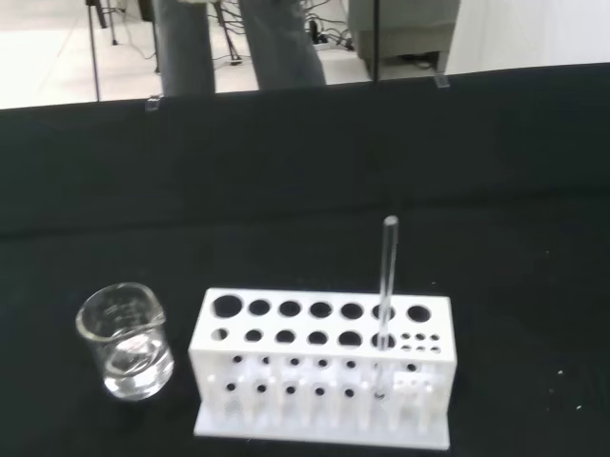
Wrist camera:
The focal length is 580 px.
(1) Can you see the rod?
Solution: Yep
(2) Distance from the point at column 396, row 119 to the point at column 352, row 324? Report lengths in centimeters. Don't use digits.
Solution: Fifty centimetres
